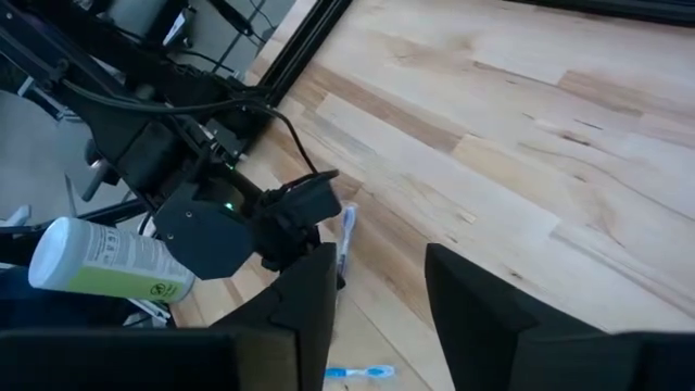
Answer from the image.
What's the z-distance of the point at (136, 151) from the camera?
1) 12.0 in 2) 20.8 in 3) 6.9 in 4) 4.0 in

1

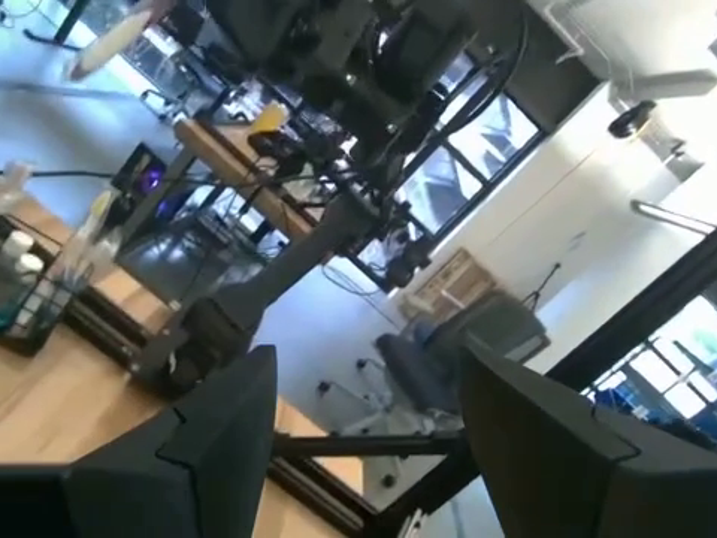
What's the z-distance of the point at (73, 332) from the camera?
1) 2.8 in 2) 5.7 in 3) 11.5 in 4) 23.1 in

4

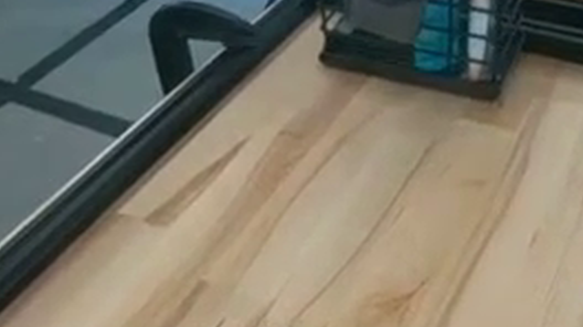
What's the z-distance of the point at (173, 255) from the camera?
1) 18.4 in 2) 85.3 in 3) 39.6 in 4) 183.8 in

1

